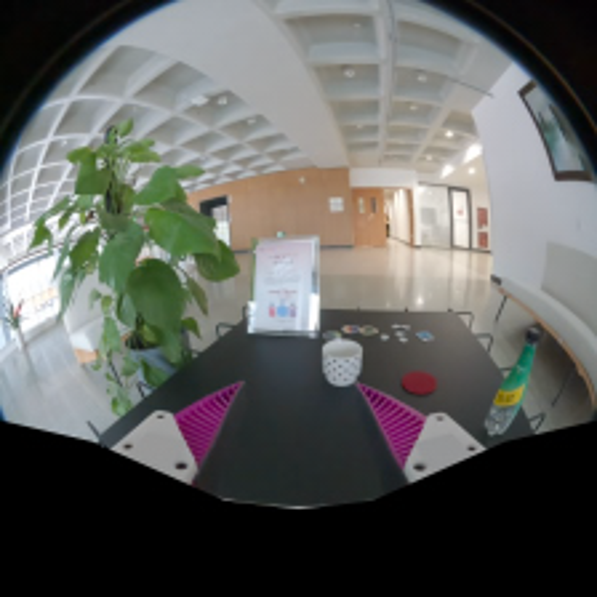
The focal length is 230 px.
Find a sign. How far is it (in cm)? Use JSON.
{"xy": [286, 283], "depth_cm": 77.9}
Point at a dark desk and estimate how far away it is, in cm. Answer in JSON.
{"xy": [281, 441], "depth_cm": 35.0}
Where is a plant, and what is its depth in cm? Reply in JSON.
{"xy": [134, 254], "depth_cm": 43.8}
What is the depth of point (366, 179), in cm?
645.2
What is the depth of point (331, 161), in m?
5.758
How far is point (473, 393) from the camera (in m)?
0.384
